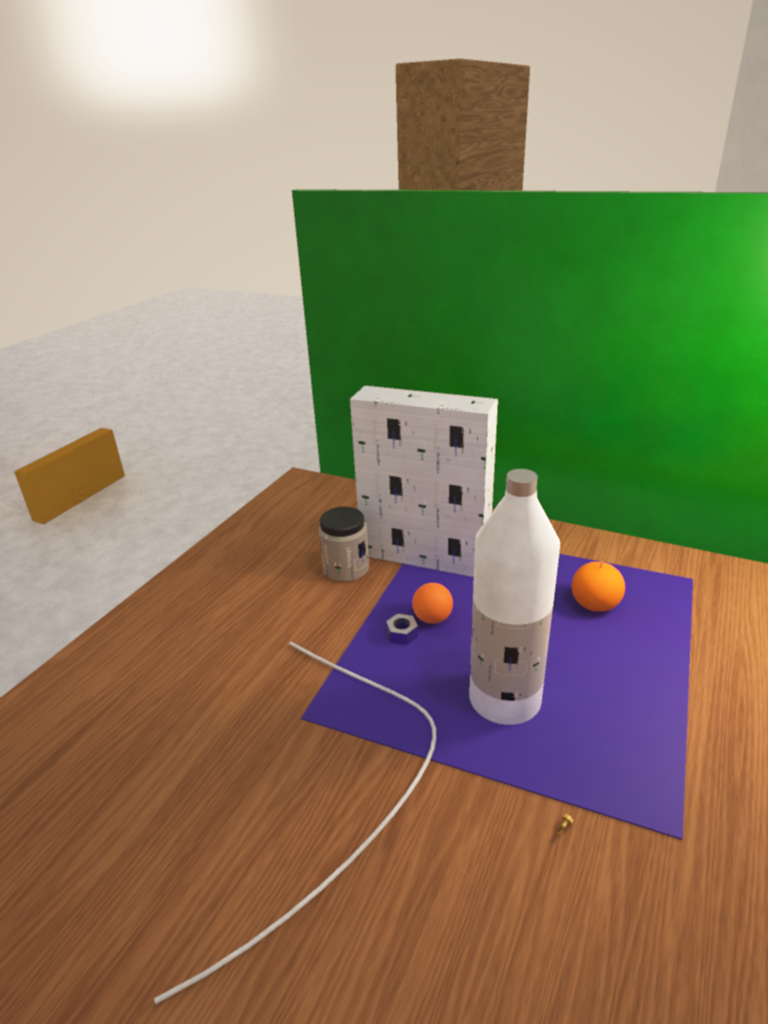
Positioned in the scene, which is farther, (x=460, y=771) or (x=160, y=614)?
(x=160, y=614)

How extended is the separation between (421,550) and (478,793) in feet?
1.358

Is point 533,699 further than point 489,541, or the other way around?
point 533,699

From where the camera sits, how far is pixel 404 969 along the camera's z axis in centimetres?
57.0

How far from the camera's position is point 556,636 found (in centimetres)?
91.4

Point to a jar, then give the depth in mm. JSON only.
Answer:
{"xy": [344, 544], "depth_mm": 999}

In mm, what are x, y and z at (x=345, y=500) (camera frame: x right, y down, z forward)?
(-73, -22, 1261)

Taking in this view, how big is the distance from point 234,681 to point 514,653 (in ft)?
1.223

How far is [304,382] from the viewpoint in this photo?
4058 millimetres

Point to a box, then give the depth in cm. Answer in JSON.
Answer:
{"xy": [423, 474], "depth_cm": 97.4}

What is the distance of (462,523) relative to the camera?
0.993 m

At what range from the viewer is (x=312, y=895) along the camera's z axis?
0.621 metres

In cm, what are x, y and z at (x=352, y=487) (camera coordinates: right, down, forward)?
(-6.2, -4.8, 130.3)

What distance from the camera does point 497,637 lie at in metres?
0.724

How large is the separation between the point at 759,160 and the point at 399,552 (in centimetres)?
469.8

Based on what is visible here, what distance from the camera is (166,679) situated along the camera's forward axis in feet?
2.877

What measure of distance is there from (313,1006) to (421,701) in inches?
13.44

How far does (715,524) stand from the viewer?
46.01 inches

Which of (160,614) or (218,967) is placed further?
(160,614)
